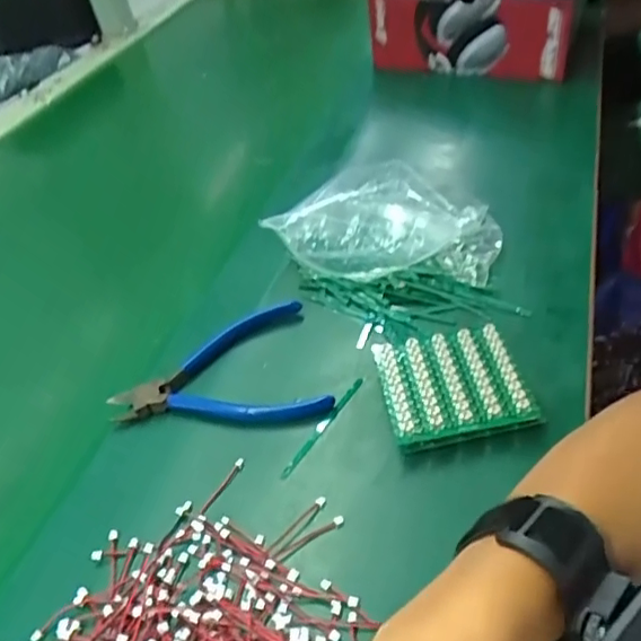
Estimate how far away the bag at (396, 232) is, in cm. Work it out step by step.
Edges: (260, 221), (501, 233)
Actual size ~ 19.1 cm
Size in the image = sqrt((501 - 260)**2 + (233 - 221)**2) = 241 px
Focal length ~ 640 px
Distance = focal length * actual size / size in the image = 640 * 19.1 / 241 = 50.7 cm
